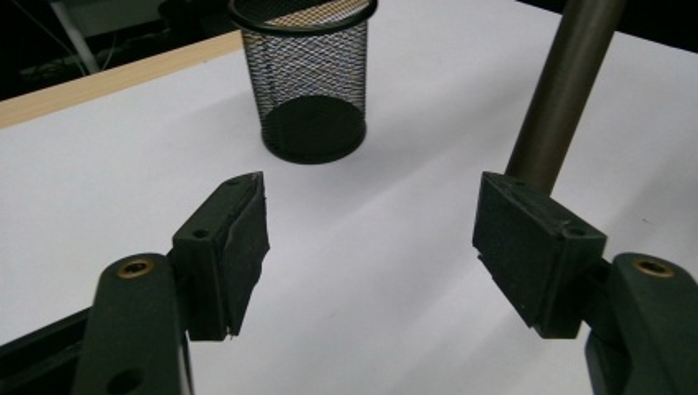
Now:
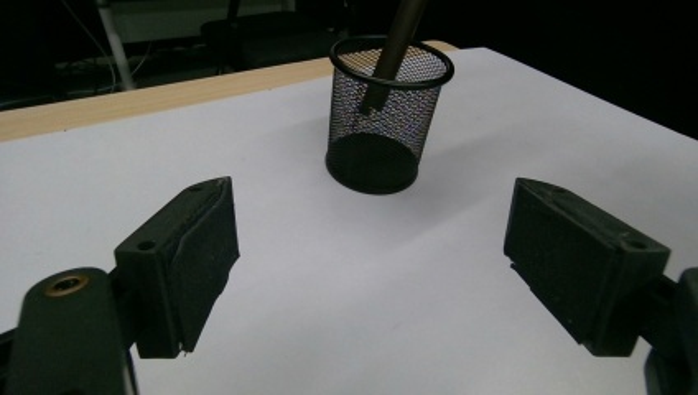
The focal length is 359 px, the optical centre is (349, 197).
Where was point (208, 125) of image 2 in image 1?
[138, 113]
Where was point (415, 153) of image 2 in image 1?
[359, 107]
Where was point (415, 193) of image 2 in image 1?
[367, 156]
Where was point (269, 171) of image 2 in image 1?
[203, 155]
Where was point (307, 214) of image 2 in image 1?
hidden
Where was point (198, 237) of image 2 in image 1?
on the gripper
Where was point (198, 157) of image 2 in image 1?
[125, 149]
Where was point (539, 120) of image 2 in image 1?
[510, 55]
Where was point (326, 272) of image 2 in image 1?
hidden
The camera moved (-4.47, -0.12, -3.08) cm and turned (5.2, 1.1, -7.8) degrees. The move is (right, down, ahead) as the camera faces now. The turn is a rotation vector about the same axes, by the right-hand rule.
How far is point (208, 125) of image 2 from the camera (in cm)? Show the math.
Match in image 1: (138, 113)
Lens distortion: small
Without the rotation = (138, 113) rotated by (-5.2, -1.1, 7.8) degrees = (144, 118)
Disparity in x = 144 − 208 = -64 px
Pixels from centre = 144 − 349 = -205 px
Depth = (focal length × move right − pixels from centre × move ahead) ÷ disparity = (359 × (-4.47) − (-205) × (-3.08)) ÷ (-64) = (-1604.73 − 631.4) ÷ (-64) = -2236.13 ÷ (-64) = 34.9 cm
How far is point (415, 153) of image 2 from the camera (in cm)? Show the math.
Match in image 1: (359, 107)
Lens distortion: small
Without the rotation = (359, 107) rotated by (-5.2, -1.1, 7.8) degrees = (362, 143)
Disparity in x = 362 − 415 = -53 px
Pixels from centre = 362 − 349 = 13 px
Depth = (focal length × move right − pixels from centre × move ahead) ÷ disparity = (359 × (-4.47) − 13 × (-3.08)) ÷ (-53) = (-1604.73 − (-40.04)) ÷ (-53) = -1564.69 ÷ (-53) = 29.5 cm
